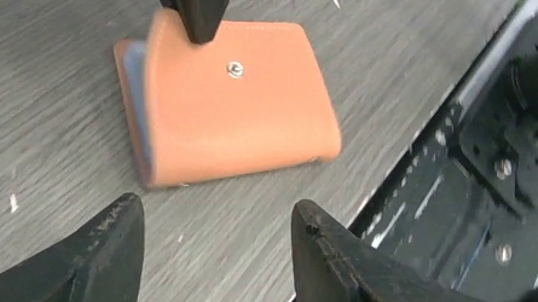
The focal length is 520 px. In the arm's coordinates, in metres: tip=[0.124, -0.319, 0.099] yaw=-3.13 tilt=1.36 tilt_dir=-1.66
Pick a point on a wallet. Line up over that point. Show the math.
Wallet: at (230, 111)
Where the gripper would land: (132, 274)
Offset right in the image ≈ 0.032 m
Offset up in the image ≈ 0.071 m
Image right, in the arm's axes = (cos(yaw), sin(yaw)) = (cos(-3.13), sin(-3.13)) = (-1.000, -0.012)
Image up, in the arm's axes = (-sin(yaw), cos(yaw)) = (0.012, -1.000)
Move = offset right × image right + offset up × image up = 0.032 × (-1.000, -0.012) + 0.071 × (0.012, -1.000) = (-0.031, -0.071) m
Goal = tip + move = (0.124, -0.319) + (-0.031, -0.071) = (0.093, -0.390) m
Distance to move = √((-0.031)² + (-0.071)²) = 0.077 m
Lined up before the move (within 0.02 m)? 0.077 ≥ 0.02, so no
